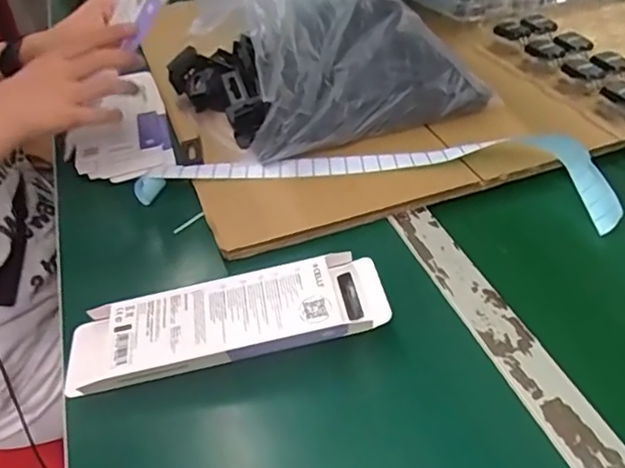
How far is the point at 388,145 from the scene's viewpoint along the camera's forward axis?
0.65 meters

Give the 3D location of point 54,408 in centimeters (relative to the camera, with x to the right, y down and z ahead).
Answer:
(-31.1, 21.0, 72.1)

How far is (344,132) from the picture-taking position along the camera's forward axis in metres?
0.61

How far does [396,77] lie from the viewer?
0.62 metres

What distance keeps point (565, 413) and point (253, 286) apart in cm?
23.6

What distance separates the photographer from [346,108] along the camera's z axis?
60.1 centimetres

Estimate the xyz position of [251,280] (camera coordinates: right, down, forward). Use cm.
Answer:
(-4.7, 3.6, 46.0)

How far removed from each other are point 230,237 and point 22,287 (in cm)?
28.5

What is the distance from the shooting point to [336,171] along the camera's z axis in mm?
599

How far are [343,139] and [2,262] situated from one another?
1.260 ft

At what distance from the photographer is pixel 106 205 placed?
0.62m

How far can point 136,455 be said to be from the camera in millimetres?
402

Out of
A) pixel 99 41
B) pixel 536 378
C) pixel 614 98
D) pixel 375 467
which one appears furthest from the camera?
pixel 614 98

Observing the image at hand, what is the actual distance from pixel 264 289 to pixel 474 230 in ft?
0.75

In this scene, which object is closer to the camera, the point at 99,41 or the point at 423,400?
the point at 423,400

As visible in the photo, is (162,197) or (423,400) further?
(162,197)

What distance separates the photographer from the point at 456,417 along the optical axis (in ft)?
1.29

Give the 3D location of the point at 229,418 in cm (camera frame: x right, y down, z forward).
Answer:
(-5.8, 12.8, 41.7)

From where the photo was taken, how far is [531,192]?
1.979 ft

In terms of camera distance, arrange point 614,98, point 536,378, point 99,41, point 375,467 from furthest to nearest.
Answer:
point 614,98 → point 99,41 → point 536,378 → point 375,467

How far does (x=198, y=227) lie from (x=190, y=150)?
0.349 feet

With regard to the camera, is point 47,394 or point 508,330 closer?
point 508,330

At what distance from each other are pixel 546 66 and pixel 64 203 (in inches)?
22.98
